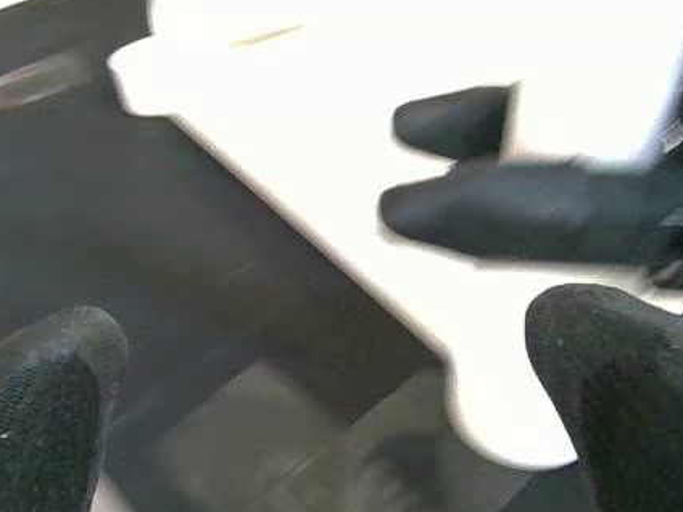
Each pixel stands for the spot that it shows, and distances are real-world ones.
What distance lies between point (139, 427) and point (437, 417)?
0.434ft

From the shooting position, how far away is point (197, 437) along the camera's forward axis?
28.5cm

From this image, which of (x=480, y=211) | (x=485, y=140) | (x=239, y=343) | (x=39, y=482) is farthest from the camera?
(x=239, y=343)

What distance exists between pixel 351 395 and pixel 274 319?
61mm

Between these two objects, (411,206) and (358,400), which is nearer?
(411,206)

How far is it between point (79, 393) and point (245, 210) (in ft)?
1.047

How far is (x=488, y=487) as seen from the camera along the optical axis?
10.03 inches

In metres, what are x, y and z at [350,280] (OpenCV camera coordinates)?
(0.004, 0.013, 0.345)

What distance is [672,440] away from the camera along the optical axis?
7.5 cm

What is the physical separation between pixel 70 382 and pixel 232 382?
233 mm

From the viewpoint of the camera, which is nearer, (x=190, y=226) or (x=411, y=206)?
(x=411, y=206)

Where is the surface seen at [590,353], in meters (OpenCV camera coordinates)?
(0.031, 0.012, 0.085)

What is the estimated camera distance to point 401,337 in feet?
1.038

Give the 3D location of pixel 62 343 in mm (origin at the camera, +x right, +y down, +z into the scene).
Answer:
(-34, 11, 78)

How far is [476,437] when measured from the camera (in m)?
0.274

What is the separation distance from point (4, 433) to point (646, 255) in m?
0.158

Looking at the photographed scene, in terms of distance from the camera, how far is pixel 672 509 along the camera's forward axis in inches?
2.91

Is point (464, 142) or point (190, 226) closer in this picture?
point (464, 142)

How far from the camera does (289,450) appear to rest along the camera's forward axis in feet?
0.904

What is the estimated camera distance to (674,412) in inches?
2.96

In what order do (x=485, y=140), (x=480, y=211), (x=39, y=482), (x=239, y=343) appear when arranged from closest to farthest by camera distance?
(x=39, y=482)
(x=480, y=211)
(x=485, y=140)
(x=239, y=343)

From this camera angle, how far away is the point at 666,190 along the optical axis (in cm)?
16.8

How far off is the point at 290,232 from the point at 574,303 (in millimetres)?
287
